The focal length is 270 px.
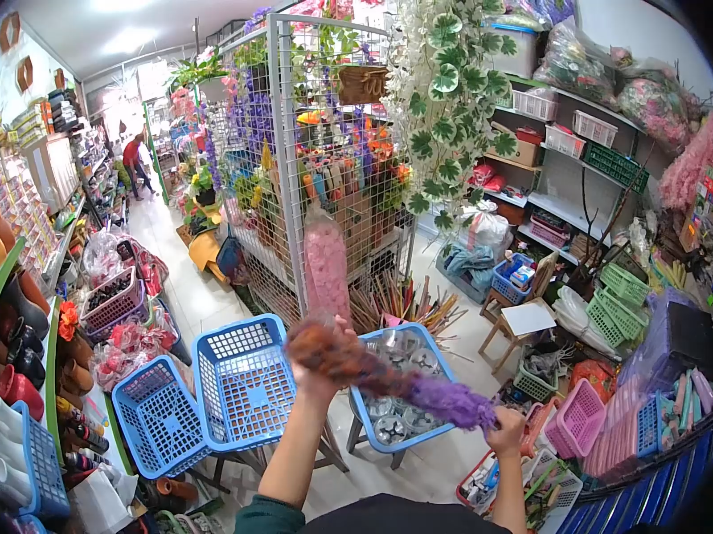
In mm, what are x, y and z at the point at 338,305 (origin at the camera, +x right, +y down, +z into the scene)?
(-69, 151, 1055)

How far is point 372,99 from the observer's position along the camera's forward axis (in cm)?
82.2

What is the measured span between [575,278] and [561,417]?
124.5 centimetres

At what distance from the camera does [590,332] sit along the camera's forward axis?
1.189 meters

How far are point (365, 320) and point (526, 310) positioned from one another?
1.058 m

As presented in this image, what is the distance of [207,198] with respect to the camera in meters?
1.962

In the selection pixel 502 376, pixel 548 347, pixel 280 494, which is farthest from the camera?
pixel 502 376

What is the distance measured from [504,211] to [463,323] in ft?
3.420

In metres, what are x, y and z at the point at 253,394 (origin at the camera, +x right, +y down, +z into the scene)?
(-0.323, 0.409, 0.760)

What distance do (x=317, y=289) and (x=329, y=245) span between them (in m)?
0.176

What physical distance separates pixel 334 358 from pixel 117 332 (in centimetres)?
120.8

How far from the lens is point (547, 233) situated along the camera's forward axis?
6.526 ft

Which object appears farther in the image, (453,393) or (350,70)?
(350,70)

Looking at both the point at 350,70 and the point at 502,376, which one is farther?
the point at 502,376

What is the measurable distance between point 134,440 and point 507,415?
104.5 centimetres

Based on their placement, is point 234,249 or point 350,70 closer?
point 350,70

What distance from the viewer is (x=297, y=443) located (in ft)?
1.121

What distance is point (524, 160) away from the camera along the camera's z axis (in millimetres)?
1785

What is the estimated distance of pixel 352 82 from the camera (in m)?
0.729

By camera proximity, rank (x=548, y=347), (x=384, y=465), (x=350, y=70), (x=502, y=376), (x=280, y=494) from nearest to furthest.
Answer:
(x=280, y=494) < (x=350, y=70) < (x=384, y=465) < (x=548, y=347) < (x=502, y=376)

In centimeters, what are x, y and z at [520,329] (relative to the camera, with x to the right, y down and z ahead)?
(95.1, 35.8, 134.7)

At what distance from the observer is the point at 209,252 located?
2134mm

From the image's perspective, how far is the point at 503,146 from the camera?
61.4 centimetres
